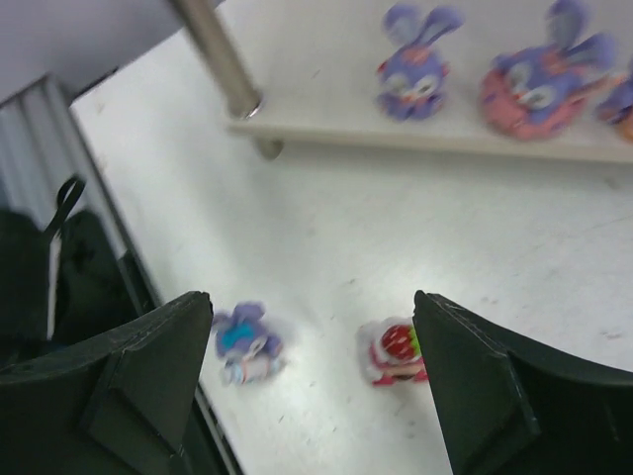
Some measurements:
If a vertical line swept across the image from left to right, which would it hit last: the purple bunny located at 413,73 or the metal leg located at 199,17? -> the purple bunny
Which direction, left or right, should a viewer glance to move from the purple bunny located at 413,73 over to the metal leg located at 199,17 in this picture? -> left
